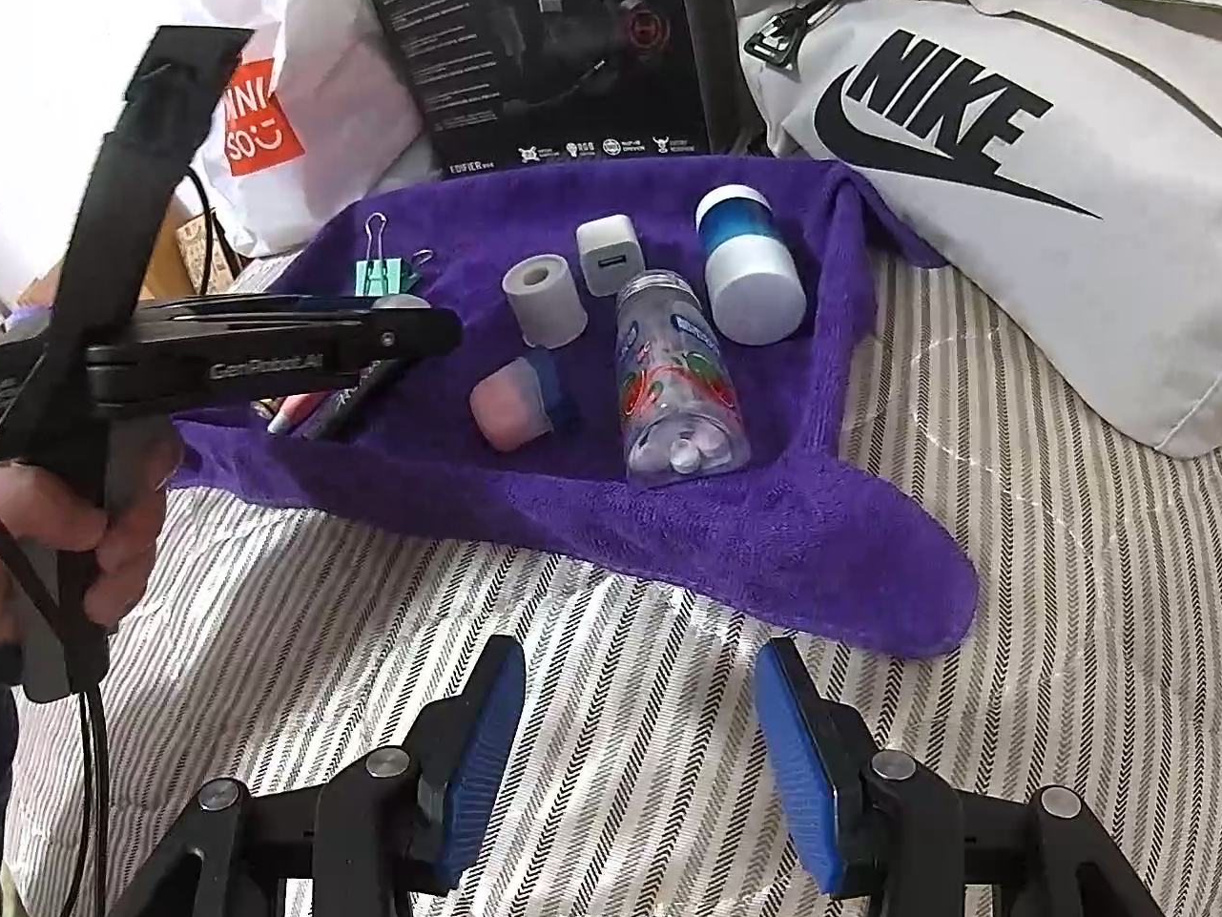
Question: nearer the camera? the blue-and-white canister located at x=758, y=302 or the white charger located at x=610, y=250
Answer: the blue-and-white canister

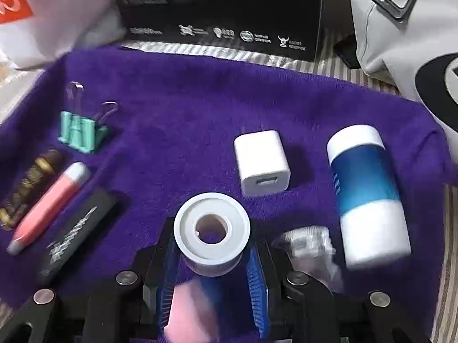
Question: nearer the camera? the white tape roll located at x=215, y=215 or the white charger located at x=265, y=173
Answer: the white tape roll

